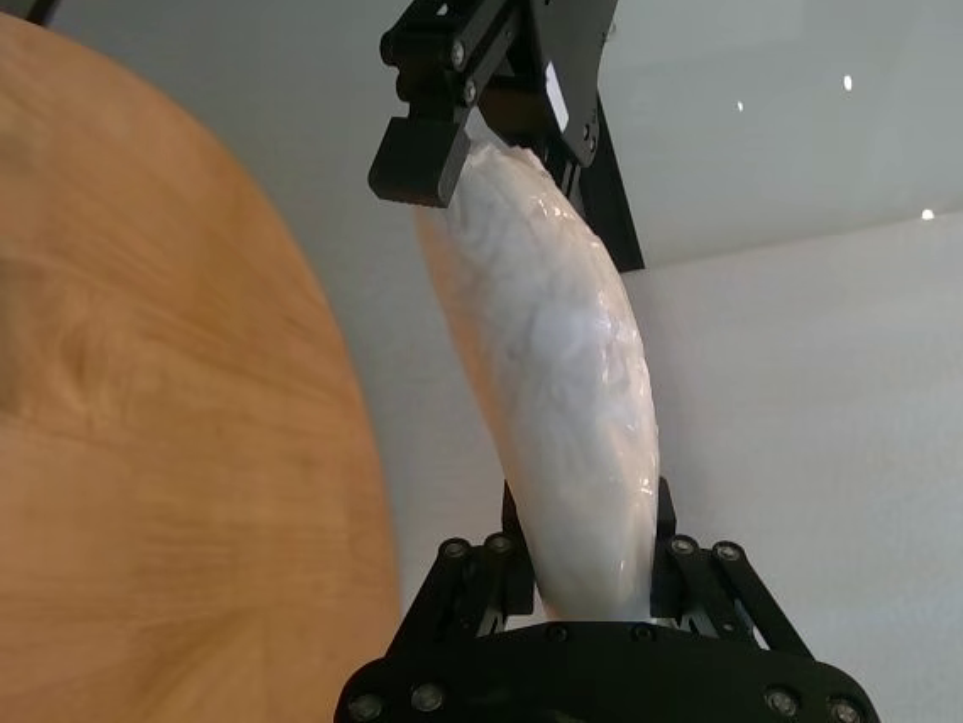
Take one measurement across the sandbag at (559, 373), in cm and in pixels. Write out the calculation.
True span ≈ 4.0 cm
Opposite edges: (480, 401), (641, 345)
Span in pixels = √((641 - 480)² + (401 - 345)²) = 170 px
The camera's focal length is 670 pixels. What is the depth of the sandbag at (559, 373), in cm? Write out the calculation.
Depth = focal length × true span / span in pixels = 670 × 4.0 / 170 = 15.8 cm
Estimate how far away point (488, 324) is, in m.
0.155
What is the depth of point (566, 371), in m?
0.148
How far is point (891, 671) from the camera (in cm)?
51.7
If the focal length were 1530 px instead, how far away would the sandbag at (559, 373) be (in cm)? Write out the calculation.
Depth = focal length × true span / span in pixels = 1530 × 4.0 / 170 = 36.0 cm
